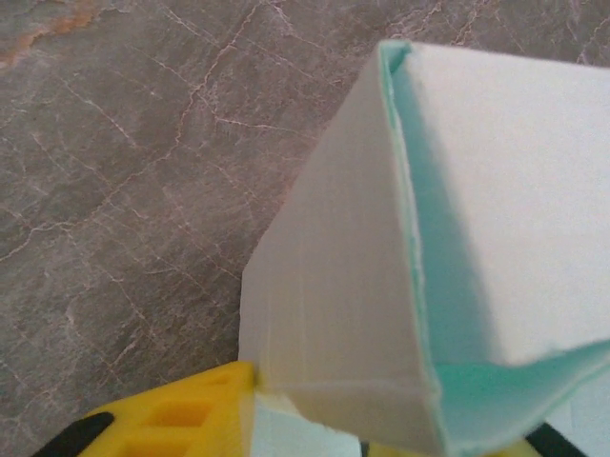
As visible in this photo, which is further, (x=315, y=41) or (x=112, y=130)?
(x=315, y=41)

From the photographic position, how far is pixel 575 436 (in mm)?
172

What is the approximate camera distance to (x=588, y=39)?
0.21 m

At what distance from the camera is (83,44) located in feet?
0.41

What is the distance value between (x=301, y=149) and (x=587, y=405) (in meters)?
0.18

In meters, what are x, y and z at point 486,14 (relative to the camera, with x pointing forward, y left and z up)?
(0.189, -0.095, 0.109)

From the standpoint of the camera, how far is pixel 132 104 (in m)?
0.13

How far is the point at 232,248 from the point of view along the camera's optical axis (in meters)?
0.13

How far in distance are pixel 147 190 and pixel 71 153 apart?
26mm

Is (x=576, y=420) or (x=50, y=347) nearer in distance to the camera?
(x=50, y=347)

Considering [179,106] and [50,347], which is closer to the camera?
[50,347]

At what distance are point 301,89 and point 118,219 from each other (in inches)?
3.34

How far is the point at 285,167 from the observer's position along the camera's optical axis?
0.470 ft

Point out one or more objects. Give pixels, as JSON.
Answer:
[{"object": "paper box", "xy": [334, 286]}]

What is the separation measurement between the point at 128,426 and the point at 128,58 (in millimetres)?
118

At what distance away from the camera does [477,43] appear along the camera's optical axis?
18.4 cm

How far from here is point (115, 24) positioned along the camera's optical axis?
13.0 centimetres

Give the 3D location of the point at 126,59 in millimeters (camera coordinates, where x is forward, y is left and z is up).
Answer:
(129, 61, 59)
